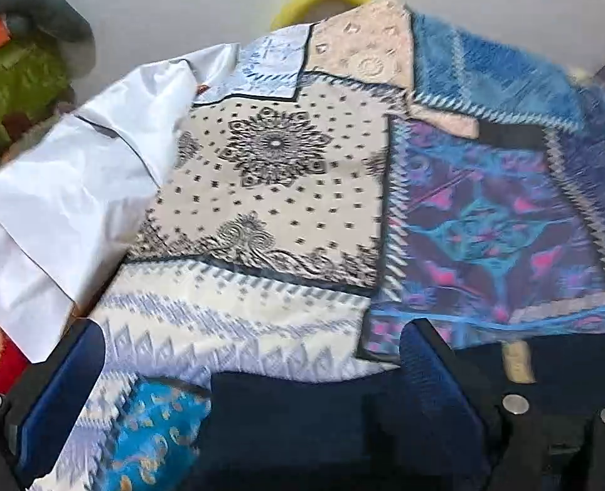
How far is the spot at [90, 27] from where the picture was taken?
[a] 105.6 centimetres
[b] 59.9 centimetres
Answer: a
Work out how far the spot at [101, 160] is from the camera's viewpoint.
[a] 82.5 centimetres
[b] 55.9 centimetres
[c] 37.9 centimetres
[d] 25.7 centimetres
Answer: c
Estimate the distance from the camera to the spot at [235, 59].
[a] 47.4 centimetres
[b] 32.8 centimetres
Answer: a
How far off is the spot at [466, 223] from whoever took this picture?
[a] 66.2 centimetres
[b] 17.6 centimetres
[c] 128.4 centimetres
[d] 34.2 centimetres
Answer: d
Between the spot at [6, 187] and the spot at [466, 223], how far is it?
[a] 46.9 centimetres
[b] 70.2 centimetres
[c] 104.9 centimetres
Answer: a
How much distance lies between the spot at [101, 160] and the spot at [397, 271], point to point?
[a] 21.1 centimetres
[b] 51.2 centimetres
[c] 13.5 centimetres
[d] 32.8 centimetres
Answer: d
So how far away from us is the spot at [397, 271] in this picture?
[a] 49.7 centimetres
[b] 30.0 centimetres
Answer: b
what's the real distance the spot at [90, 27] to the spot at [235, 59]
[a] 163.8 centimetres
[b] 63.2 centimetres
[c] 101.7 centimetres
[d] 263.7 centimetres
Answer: c
